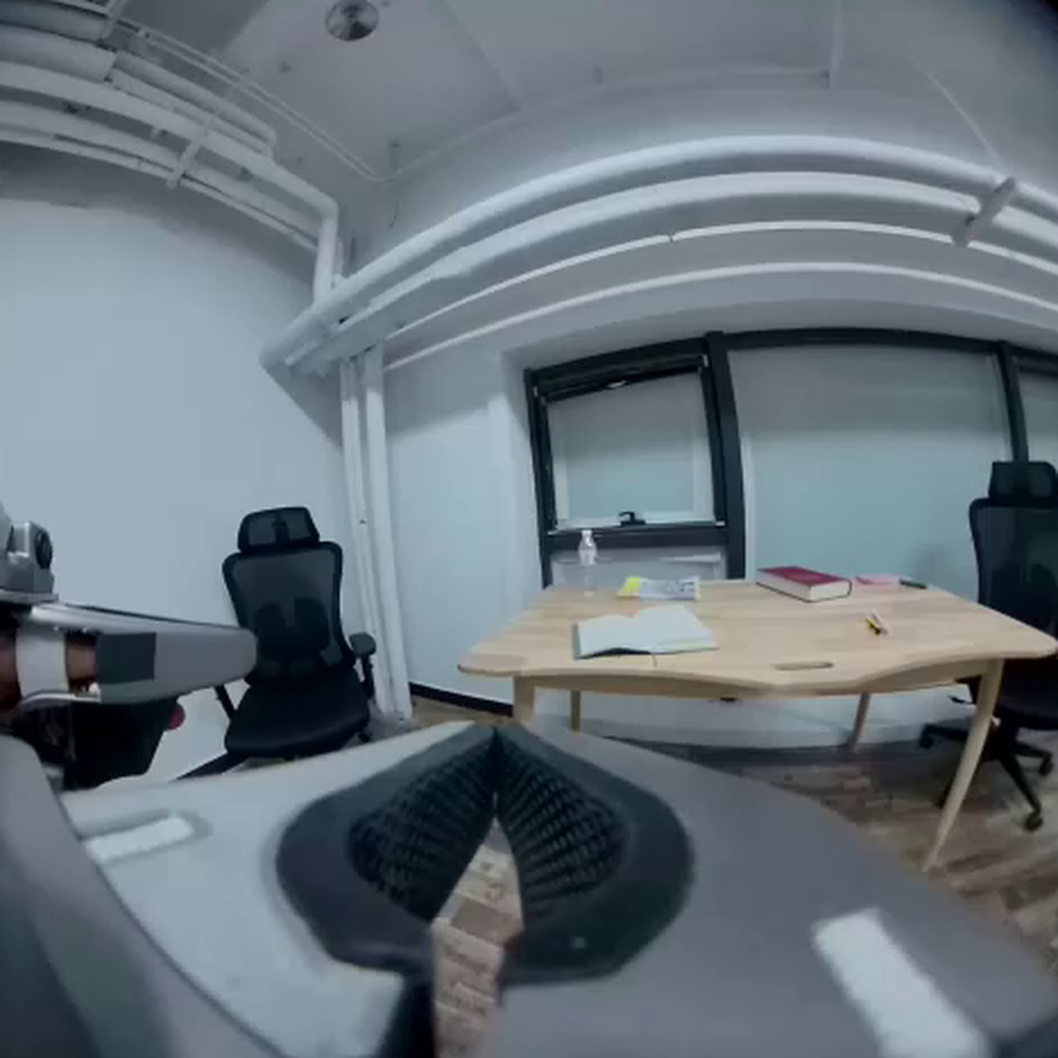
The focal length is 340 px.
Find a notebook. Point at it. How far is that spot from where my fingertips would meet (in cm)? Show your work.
Where the fingertips would meet: pixel (474, 714), depth ≈ 10.7 cm
Notebook: pixel (658, 628), depth ≈ 73.4 cm
Forward = object depth − fingertip depth = 73.4 − 10.7 = 62.7 cm
Right of the fingertips ≈ 38.0 cm
Down from the fingertips ≈ 12.0 cm
Straight-line distance = √(forward² + right² + down²) = √(62.7² + 38.0² + 12.0²) = 74.3 cm
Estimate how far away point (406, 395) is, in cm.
172.3
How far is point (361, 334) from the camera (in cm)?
138.4
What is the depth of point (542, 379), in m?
1.656
